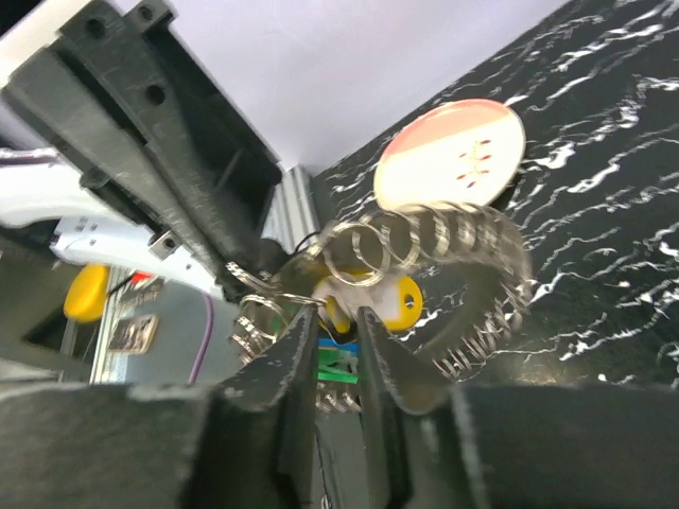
**Question:** Which sits closer to the camera, pixel 144,337 or pixel 307,52, in this frame?
**Answer:** pixel 307,52

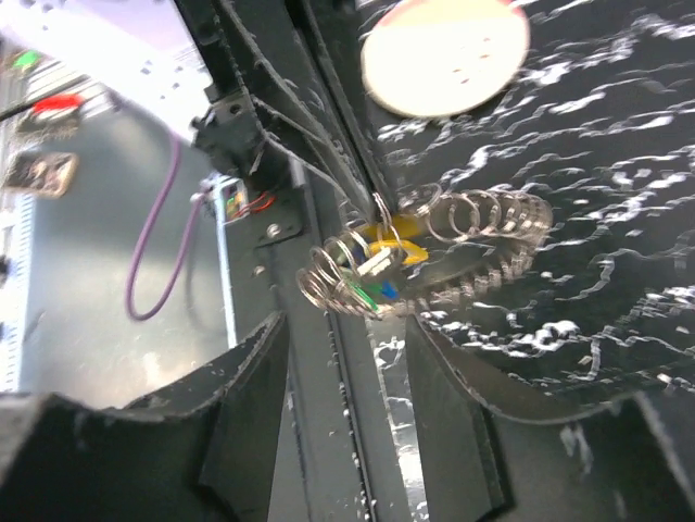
**Question:** Which sits closer to the camera, pixel 276,501 or pixel 196,427, in this frame?
**Answer:** pixel 196,427

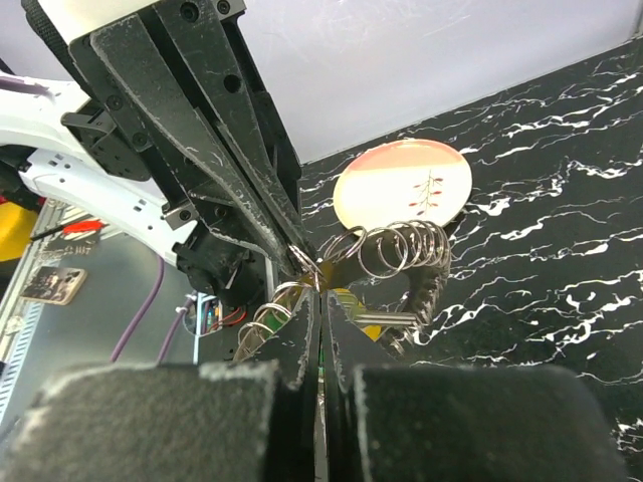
**Question:** Which sits closer to the camera, pixel 13,242 or pixel 353,17, in this frame?
**Answer:** pixel 353,17

